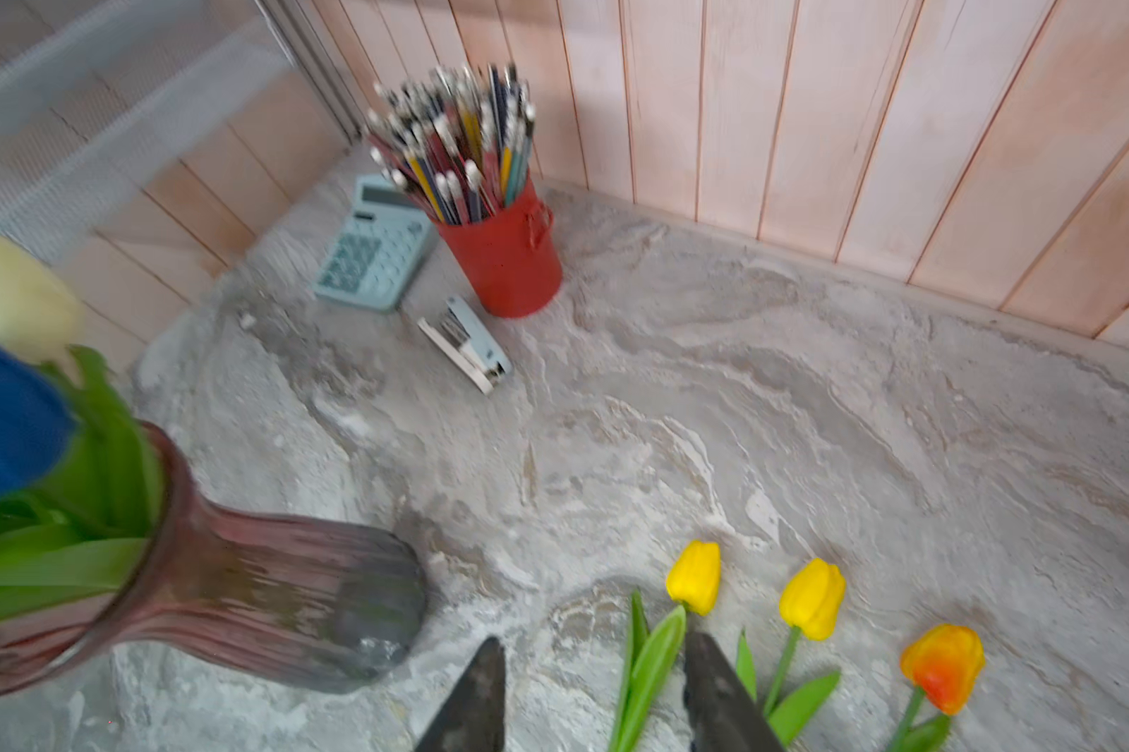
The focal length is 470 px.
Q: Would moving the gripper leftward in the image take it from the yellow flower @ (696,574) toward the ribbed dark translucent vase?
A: yes
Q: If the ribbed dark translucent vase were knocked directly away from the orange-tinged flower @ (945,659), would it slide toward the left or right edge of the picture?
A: left
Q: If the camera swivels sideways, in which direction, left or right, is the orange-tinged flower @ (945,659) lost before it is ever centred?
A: left
